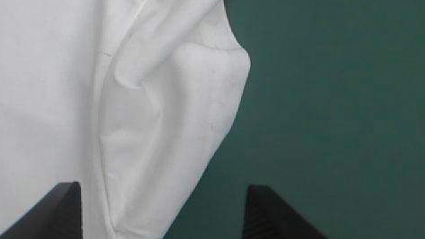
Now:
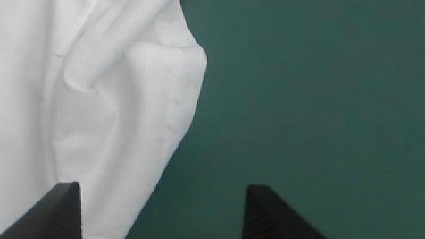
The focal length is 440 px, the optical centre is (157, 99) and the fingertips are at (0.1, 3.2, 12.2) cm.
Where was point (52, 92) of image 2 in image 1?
[101, 89]
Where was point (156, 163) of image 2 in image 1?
[198, 161]
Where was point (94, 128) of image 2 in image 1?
[139, 125]
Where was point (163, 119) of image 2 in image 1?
[206, 119]
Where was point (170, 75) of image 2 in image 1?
[215, 76]
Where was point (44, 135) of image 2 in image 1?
[92, 129]
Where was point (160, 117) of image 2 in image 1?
[203, 117]
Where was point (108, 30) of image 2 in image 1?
[156, 31]
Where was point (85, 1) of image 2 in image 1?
[134, 2]
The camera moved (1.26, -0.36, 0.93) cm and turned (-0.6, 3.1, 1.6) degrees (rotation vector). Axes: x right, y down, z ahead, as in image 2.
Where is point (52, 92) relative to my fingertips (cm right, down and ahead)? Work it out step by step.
Same point in image 1: (101, 89)
Lens distortion: small
With the camera's turn undone = (101, 89) rotated by (0.6, -3.1, -1.6) degrees = (76, 86)
Shift in x = 76 - 52 = 24 px
Pixels from centre = 76 - 157 = -81 px
Depth = (focal length · move right - pixels from centre · move ahead) / shift = (440 · 1.26 - (-81) · 0.93) / 24 = (554.4 - (-75.33)) / 24 = 629.73 / 24 = 26.2 cm
Right of the camera = (x - centre x) · depth / focal length = (52 - 157) · 26.2 / 440 = -6.3 cm
Down from the camera = (y - centre y) · depth / focal length = (92 - 99) · 26.2 / 440 = -0.4 cm
Offset = (right, down, depth) - fingertips = (-6.3, -0.4, 26.2) - (0.1, 3.2, 12.2) = (-6.4, -3.6, 14.0) cm
Would the fingertips close on that exact spot? no
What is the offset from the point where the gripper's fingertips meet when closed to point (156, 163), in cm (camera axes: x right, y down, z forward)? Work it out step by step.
Same point in image 1: (198, 161)
Lens distortion: small
With the camera's turn undone = (198, 161) rotated by (0.6, -3.1, -1.6) degrees = (176, 155)
Shift in x = 176 - 156 = 20 px
Pixels from centre = 176 - 157 = 19 px
Depth = (focal length · move right - pixels from centre · move ahead) / shift = (440 · 1.26 - 19 · 0.93) / 20 = (554.4 - 17.67) / 20 = 536.73 / 20 = 26.8 cm
Right of the camera = (x - centre x) · depth / focal length = (156 - 157) · 26.8 / 440 = -0.1 cm
Down from the camera = (y - centre y) · depth / focal length = (163 - 99) · 26.8 / 440 = 3.9 cm
Offset = (right, down, depth) - fingertips = (-0.1, 3.9, 26.8) - (0.1, 3.2, 12.2) = (-0.2, 0.7, 14.6) cm
Would the fingertips close on that exact spot? no
